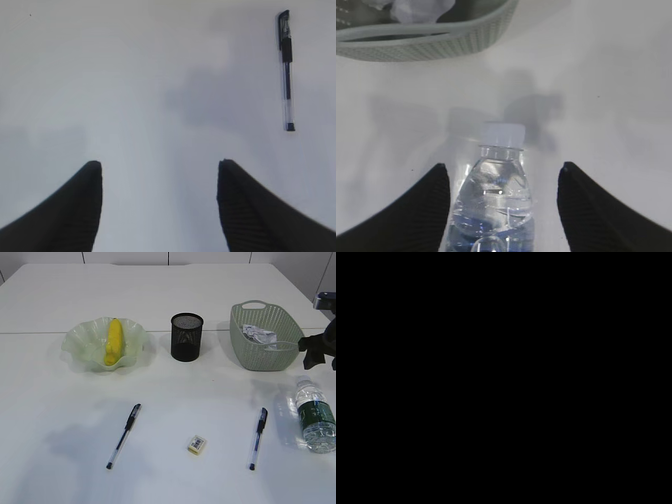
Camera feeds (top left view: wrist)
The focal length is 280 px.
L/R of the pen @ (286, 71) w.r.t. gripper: Right
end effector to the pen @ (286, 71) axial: 22.6cm
